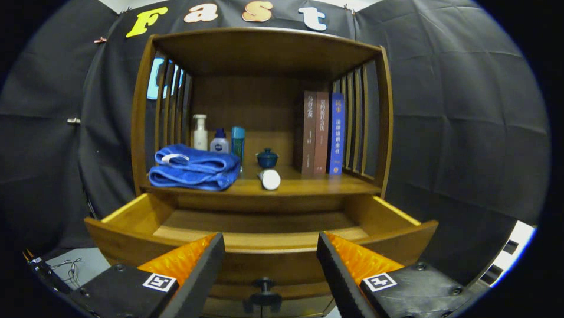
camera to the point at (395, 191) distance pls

Estimated at 88.5 centimetres.

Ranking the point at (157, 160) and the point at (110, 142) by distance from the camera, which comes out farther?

I'd go with the point at (110, 142).

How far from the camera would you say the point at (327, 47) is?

I'd say 37.9 centimetres.

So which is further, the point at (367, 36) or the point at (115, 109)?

The farther one is the point at (367, 36).

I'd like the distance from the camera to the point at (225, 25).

It's about 88.9 centimetres away.

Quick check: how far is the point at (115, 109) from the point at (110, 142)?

About 23.1 centimetres apart.

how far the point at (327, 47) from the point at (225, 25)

approx 94.2 centimetres

